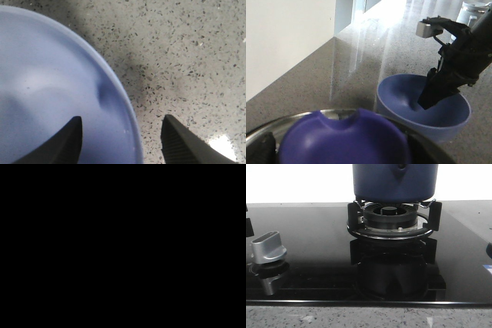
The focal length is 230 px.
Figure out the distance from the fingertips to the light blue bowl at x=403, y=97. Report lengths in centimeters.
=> 35.8
